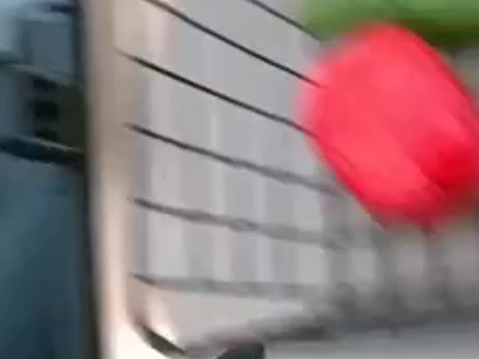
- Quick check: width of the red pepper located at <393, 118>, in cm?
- 8.8 cm.
